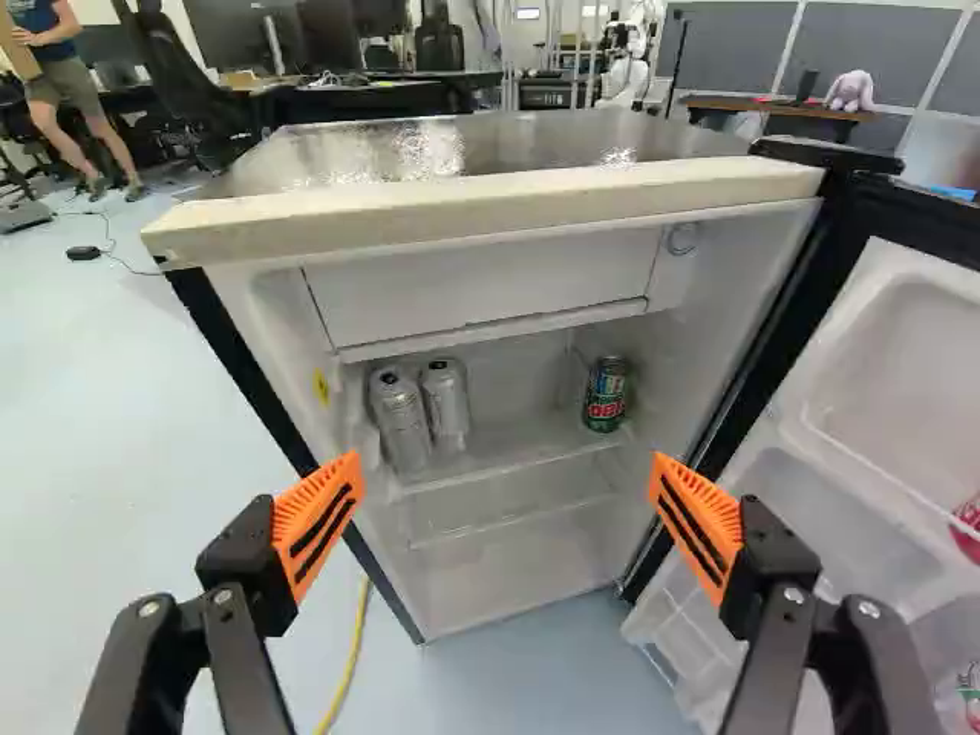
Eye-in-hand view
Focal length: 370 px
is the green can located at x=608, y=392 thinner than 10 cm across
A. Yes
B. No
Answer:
A.
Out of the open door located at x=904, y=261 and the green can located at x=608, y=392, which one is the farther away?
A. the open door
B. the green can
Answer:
B.
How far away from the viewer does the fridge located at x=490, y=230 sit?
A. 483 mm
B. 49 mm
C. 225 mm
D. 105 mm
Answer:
C.
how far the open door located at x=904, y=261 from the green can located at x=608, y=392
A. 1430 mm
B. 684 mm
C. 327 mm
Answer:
C.
